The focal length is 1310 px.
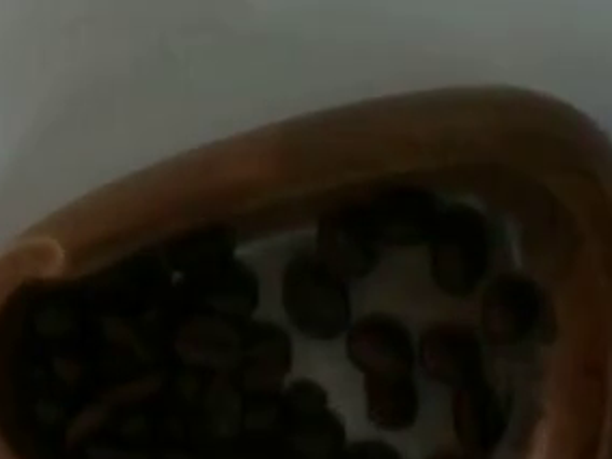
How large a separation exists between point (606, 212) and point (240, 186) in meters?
0.047

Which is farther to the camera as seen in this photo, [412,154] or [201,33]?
[201,33]

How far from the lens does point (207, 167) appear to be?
0.557 feet

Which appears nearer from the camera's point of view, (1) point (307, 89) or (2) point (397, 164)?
(2) point (397, 164)

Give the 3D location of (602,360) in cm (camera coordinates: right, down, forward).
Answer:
(3.9, 1.7, 17.3)

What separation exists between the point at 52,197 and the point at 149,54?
25 millimetres

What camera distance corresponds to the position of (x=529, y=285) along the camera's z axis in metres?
0.188

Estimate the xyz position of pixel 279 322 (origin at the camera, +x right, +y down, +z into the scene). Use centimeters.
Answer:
(-0.4, 1.3, 19.0)

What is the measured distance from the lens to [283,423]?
18.9 cm

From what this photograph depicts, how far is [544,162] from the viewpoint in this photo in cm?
16.8

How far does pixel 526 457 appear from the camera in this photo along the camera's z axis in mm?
186

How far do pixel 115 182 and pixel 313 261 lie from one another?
3.2cm

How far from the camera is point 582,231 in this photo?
0.553 ft

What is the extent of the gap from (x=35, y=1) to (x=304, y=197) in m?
0.051

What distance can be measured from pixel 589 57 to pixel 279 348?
0.201 ft

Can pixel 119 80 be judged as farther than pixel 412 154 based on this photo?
Yes

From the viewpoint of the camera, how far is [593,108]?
0.628 feet

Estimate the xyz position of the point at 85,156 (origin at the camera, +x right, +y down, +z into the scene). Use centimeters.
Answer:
(-3.2, -1.1, 19.0)

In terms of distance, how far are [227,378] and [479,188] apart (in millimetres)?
44

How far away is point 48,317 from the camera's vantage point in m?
0.179

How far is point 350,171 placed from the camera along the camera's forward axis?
0.168m
